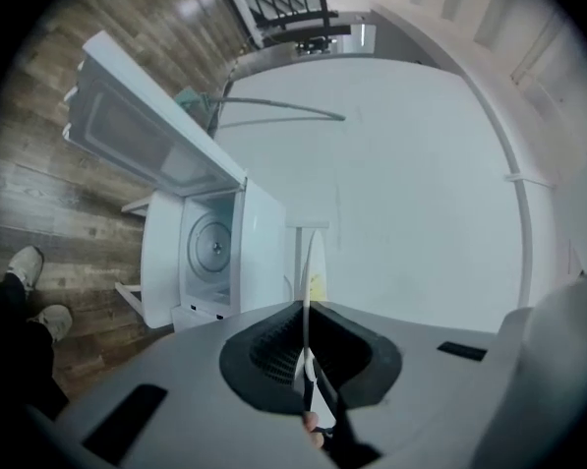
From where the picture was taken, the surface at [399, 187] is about 525 millimeters away.
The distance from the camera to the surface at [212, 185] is 320 millimeters.
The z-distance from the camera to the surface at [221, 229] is 513 millimeters.
